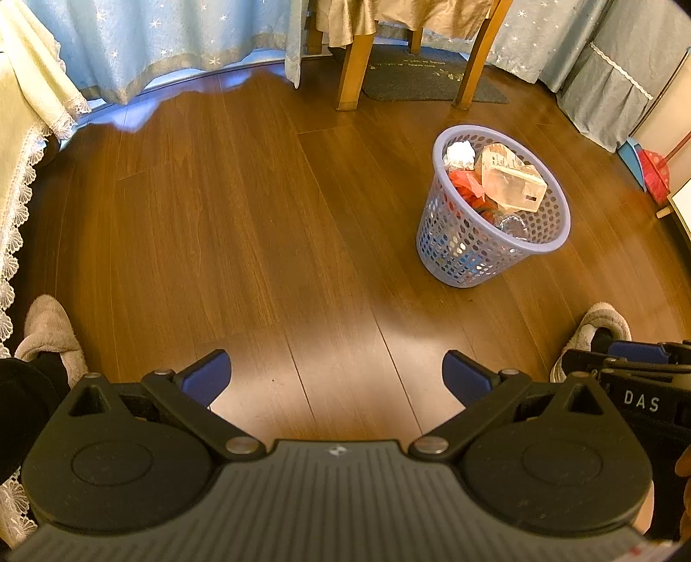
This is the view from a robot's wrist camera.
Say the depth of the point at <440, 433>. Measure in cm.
6.4 cm
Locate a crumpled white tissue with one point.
<460, 154>
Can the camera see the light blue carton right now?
no
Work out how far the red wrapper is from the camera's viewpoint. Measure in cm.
42.5 cm
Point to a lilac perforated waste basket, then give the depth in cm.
<457, 259>, 48.5 cm
